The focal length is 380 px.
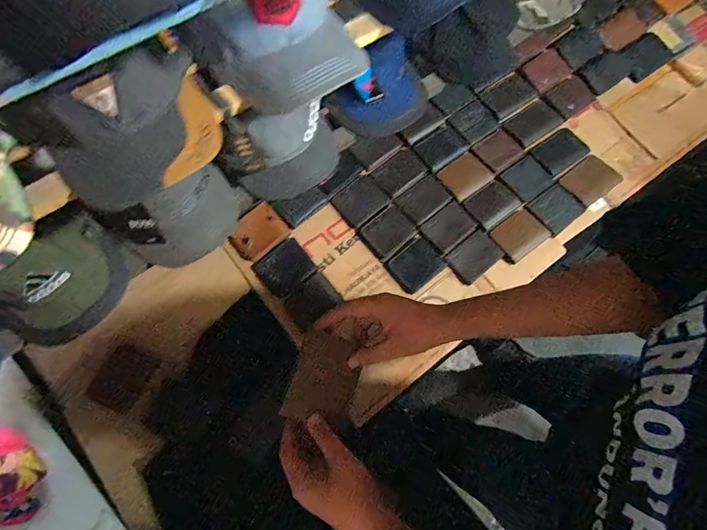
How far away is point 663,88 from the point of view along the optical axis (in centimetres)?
100.8

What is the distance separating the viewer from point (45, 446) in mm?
726

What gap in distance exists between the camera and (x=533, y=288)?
836mm

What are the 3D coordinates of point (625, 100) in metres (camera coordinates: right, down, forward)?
(0.722, -0.438, 0.998)

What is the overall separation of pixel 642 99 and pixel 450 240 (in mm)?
688

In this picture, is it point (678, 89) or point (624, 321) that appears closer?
point (624, 321)

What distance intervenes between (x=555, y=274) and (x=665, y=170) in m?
0.395

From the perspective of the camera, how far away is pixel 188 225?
1.947 ft

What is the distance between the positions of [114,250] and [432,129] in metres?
0.710

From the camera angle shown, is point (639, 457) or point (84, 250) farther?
point (84, 250)

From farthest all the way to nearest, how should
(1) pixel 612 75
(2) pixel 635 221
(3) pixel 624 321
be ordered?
(1) pixel 612 75, (2) pixel 635 221, (3) pixel 624 321

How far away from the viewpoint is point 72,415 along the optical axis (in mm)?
734

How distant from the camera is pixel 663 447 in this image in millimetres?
246

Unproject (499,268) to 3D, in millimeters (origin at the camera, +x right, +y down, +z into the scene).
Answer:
(331, 8, 853)

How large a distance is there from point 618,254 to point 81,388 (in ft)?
3.873

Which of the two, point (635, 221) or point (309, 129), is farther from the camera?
point (635, 221)

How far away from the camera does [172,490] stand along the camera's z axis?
74.7 centimetres

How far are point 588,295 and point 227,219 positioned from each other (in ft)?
2.509

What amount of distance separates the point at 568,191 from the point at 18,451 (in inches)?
43.10

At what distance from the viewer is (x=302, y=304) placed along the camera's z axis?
80.5 centimetres

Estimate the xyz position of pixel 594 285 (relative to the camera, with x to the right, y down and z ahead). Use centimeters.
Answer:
(53.1, 4.6, 83.1)

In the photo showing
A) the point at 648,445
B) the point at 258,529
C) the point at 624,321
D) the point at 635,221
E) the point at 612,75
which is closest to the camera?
the point at 648,445

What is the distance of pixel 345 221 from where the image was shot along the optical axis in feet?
2.859
